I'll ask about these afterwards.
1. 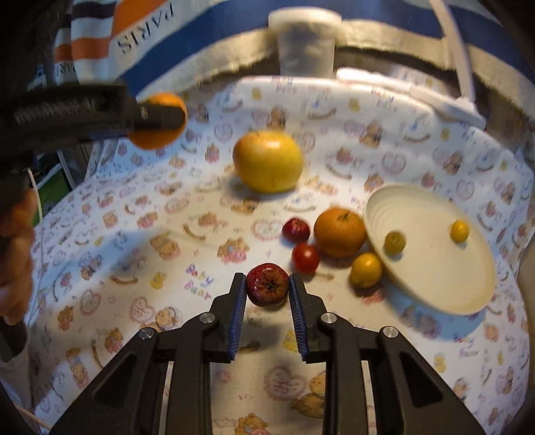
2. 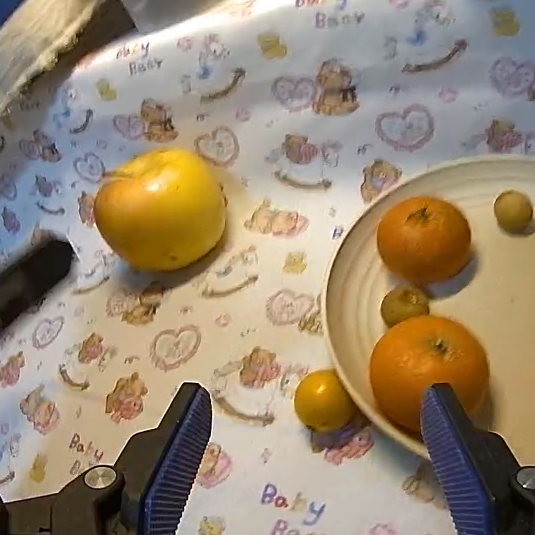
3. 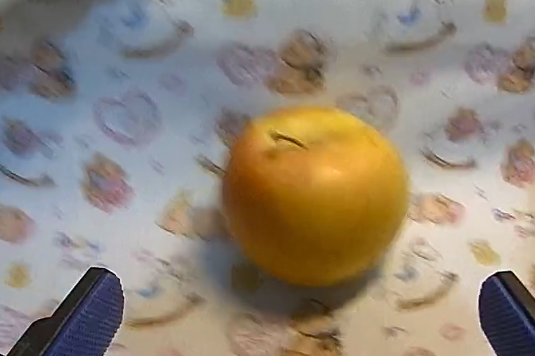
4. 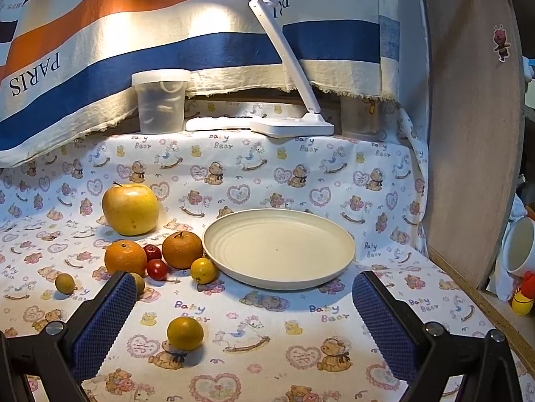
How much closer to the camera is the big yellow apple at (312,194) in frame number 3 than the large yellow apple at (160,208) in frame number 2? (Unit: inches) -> 3.5 inches.
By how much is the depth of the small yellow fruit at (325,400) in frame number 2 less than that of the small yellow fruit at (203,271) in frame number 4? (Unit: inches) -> 3.1 inches.
